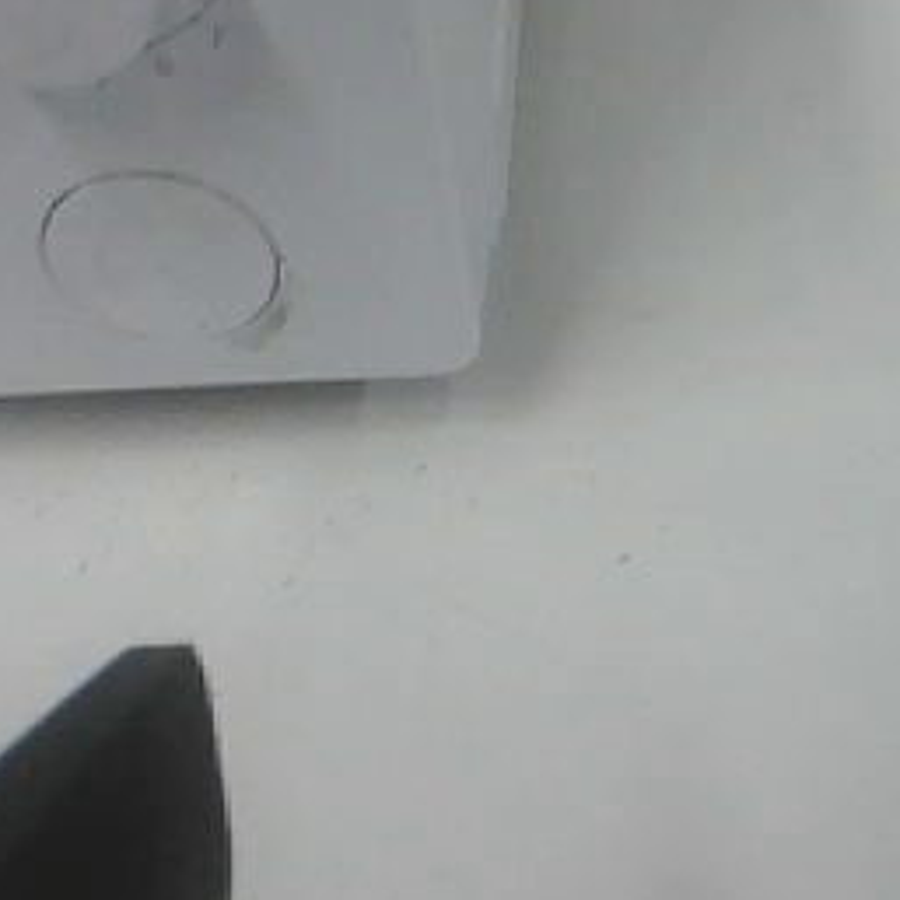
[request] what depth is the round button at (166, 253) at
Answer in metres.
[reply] 0.268 m
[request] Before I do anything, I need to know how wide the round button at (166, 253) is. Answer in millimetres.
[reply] 37 mm
